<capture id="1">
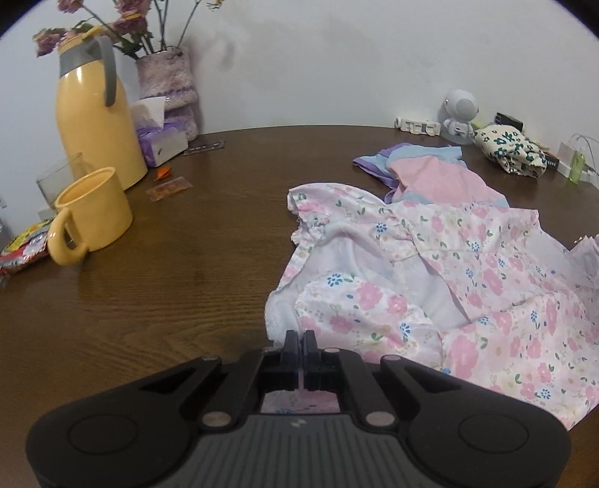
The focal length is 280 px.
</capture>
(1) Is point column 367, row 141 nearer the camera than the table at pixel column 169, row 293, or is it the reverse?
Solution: table at pixel column 169, row 293
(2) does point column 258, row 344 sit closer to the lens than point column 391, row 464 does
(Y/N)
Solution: N
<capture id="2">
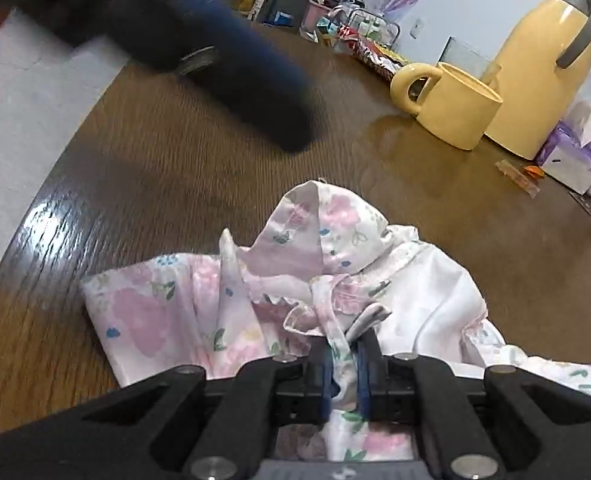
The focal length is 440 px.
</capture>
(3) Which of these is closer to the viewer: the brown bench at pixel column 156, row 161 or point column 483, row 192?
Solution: brown bench at pixel column 156, row 161
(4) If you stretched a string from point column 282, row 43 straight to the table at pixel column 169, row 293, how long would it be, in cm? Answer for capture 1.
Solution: 59.7
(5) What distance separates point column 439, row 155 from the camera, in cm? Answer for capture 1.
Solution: 40.2
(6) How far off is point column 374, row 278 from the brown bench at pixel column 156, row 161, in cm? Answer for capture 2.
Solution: 17.7
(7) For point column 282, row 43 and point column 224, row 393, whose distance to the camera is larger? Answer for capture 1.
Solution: point column 282, row 43
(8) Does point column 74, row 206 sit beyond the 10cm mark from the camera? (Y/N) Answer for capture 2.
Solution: Y
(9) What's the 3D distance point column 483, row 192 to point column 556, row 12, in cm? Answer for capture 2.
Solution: 33.3
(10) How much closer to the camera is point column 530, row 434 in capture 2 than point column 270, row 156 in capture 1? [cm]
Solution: 39.2
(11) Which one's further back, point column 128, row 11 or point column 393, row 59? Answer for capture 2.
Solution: point column 393, row 59
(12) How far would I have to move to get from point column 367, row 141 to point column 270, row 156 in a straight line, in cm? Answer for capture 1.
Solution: 20.1
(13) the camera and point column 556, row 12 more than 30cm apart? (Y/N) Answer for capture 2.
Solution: Y
